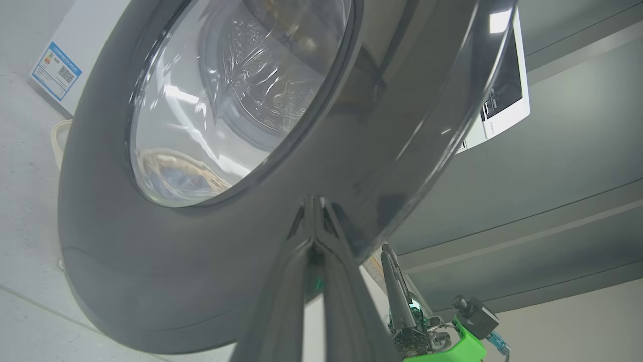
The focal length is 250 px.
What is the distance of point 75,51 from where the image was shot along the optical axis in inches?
15.91

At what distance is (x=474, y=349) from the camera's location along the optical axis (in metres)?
0.270

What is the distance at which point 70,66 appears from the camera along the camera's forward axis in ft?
1.368

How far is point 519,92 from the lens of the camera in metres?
0.666

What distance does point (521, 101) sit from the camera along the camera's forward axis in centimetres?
68.3
